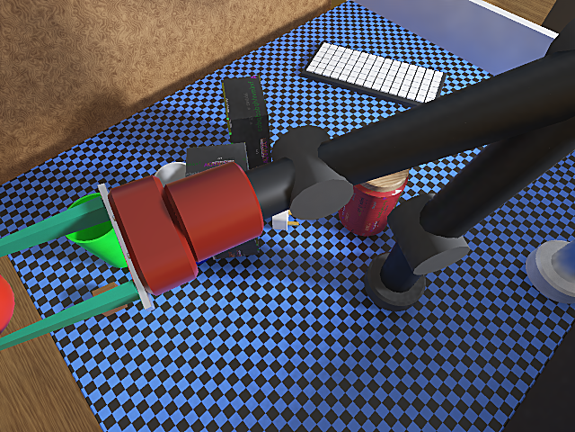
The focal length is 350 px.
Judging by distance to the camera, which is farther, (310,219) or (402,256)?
(402,256)

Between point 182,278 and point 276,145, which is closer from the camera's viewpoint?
point 182,278

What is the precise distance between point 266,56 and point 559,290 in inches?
29.10

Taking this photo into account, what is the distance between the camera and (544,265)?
521 millimetres

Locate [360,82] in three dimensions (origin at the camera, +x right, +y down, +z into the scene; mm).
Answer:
(159, -290, 767)

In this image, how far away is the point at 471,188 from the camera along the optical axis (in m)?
0.324

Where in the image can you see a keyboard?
[374,75]

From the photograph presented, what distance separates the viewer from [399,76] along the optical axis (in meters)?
0.776

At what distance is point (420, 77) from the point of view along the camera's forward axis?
0.777 metres

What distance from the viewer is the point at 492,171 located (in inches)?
12.01

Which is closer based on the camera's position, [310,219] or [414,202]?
[310,219]

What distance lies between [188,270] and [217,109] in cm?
54.3

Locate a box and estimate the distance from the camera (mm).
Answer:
(248, 117), 526 mm

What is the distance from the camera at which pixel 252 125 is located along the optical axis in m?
0.540

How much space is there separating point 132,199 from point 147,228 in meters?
0.028

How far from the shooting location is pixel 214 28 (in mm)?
837

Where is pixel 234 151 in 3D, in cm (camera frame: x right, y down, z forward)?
(-6.6, -8.1, 44.2)

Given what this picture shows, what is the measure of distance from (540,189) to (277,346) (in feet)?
1.785

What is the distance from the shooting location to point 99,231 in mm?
545
